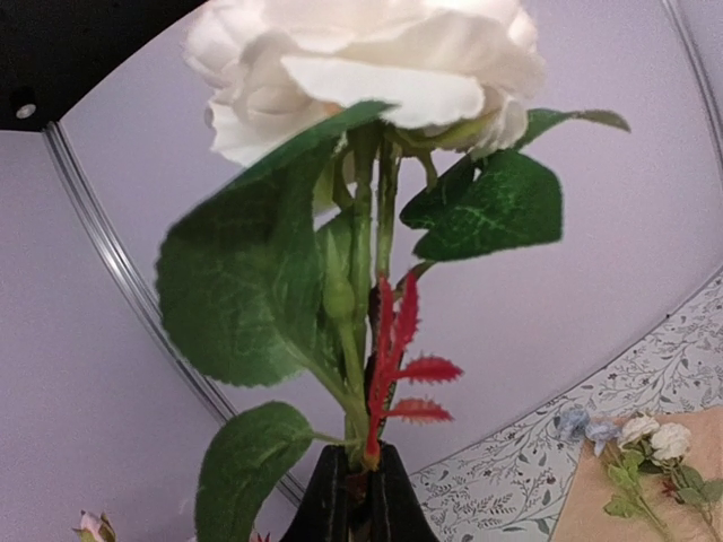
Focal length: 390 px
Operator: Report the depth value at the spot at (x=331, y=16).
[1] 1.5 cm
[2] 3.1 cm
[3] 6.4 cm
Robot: [3]
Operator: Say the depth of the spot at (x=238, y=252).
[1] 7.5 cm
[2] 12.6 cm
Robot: [1]
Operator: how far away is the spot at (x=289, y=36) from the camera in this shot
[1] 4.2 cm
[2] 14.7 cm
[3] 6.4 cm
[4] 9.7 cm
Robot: [3]
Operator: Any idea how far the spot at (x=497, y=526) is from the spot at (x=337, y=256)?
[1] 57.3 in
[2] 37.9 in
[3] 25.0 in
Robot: [3]
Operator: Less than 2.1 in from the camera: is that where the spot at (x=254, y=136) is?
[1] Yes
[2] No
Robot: [2]
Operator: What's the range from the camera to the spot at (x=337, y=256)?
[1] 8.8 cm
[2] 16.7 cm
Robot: [1]
